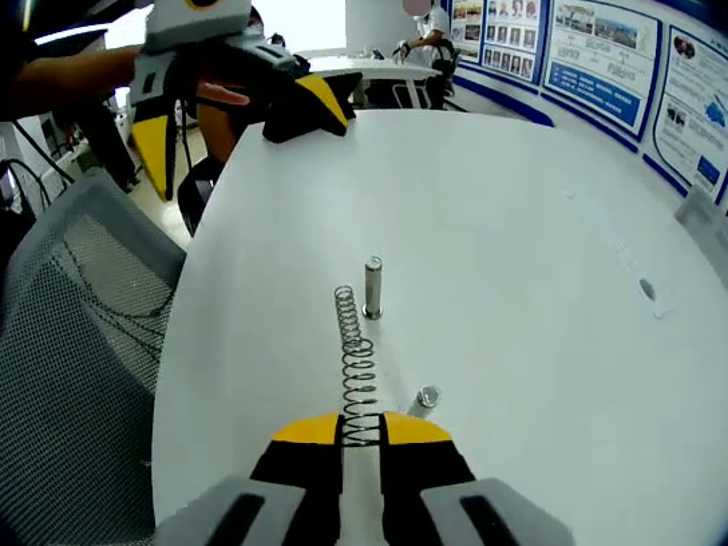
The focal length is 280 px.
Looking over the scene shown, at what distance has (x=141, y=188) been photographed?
2.240 metres

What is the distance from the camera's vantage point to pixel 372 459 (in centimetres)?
15.5

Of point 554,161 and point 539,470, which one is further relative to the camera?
point 554,161

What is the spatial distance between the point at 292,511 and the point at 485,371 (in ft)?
0.626

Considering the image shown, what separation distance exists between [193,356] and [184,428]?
6.5cm

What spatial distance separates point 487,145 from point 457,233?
0.352m

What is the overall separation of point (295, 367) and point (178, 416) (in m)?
0.107

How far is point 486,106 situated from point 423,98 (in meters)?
1.429

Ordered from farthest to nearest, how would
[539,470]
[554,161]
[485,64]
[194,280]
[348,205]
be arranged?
[485,64]
[554,161]
[348,205]
[194,280]
[539,470]

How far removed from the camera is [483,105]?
2.885 m

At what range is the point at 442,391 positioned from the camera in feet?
0.617

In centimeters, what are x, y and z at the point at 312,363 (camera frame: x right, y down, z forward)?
(-3.9, 6.8, 20.4)

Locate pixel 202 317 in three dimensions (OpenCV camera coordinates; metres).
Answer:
(-0.150, 0.041, 0.230)

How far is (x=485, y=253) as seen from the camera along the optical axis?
287 millimetres

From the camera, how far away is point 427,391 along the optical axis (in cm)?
13.3

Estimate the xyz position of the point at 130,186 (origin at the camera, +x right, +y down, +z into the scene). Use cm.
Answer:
(-257.6, -98.3, 222.7)

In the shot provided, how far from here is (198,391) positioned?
0.182 metres

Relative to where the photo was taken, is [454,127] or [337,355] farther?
[454,127]

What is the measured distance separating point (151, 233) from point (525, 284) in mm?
410

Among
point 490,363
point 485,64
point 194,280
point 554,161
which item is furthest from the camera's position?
point 485,64

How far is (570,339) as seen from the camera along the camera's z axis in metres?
0.211

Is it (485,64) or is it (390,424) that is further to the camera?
(485,64)

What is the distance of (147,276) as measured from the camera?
0.249 m
